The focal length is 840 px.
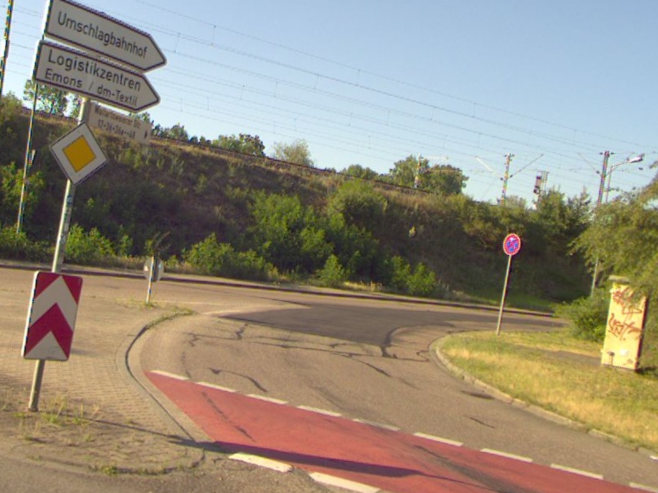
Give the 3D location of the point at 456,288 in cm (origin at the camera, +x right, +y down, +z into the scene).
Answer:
(667, 220, 4773)

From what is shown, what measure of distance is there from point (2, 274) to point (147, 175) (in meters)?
17.5

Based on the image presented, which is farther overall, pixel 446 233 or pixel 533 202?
pixel 533 202

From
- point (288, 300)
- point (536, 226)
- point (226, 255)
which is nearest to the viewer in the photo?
point (288, 300)

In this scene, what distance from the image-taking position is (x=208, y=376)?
11436 mm

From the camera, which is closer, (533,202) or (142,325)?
(142,325)

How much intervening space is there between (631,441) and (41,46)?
9.16 meters

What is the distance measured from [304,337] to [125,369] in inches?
340

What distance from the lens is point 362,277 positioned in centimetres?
4249

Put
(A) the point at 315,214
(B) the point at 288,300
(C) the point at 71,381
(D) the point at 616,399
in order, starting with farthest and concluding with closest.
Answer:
(A) the point at 315,214 → (B) the point at 288,300 → (D) the point at 616,399 → (C) the point at 71,381

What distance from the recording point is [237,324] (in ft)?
62.7

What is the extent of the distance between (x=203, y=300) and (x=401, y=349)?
21.9 ft

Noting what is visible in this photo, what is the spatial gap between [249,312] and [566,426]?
11369 millimetres

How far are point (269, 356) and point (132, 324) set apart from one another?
285 centimetres

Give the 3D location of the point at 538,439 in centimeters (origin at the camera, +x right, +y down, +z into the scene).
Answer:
(255, 234, 1123)

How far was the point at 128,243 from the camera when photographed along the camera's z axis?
30620mm

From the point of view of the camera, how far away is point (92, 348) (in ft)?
39.0

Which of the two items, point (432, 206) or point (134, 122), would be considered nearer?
point (134, 122)

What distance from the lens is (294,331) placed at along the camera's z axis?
20.0 meters

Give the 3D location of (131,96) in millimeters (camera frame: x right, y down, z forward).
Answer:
(-1814, -1333, 7553)

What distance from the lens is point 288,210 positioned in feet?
142

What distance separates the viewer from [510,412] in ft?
43.8

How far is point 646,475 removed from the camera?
9.92 meters
